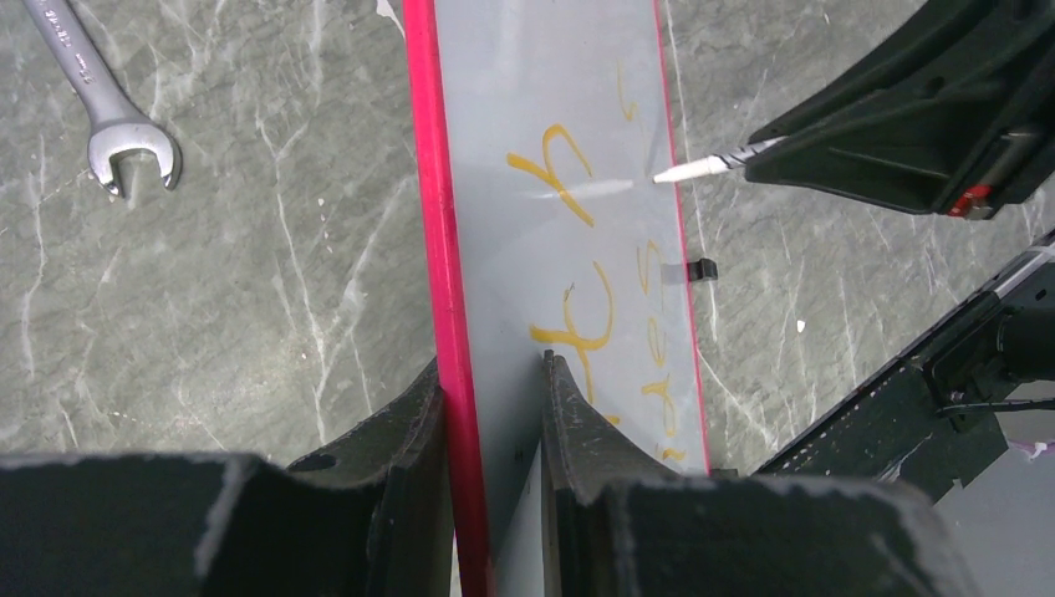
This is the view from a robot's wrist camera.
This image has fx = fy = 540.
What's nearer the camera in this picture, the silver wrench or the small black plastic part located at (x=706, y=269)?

the silver wrench

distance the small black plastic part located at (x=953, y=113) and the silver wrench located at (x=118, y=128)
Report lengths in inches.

around 15.8 inches

